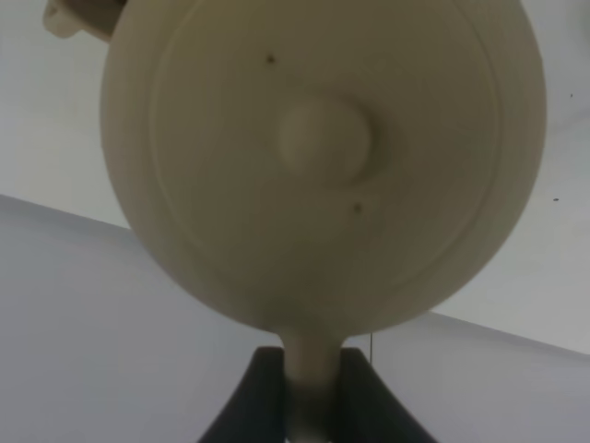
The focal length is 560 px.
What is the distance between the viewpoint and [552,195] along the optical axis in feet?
1.02

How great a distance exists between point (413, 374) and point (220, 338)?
0.15 m

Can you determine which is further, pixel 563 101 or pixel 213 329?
pixel 213 329

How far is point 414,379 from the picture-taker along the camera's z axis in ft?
1.43

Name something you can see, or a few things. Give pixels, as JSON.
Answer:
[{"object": "brown teapot", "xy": [323, 138]}]

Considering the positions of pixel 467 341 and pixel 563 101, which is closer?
pixel 563 101

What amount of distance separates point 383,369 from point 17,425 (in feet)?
0.86

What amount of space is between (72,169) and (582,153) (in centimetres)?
27.6

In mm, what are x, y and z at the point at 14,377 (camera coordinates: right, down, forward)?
(-191, 108, 387)

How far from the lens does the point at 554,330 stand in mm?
450

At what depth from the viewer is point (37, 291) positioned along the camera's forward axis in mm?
379

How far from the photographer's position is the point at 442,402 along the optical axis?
1.461 ft

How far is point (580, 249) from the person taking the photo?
1.157ft

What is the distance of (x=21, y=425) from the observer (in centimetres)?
39.4

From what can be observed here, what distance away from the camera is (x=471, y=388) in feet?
1.49

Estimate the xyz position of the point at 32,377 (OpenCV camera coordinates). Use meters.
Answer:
(-0.180, 0.109, 0.392)

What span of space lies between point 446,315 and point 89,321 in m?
0.27
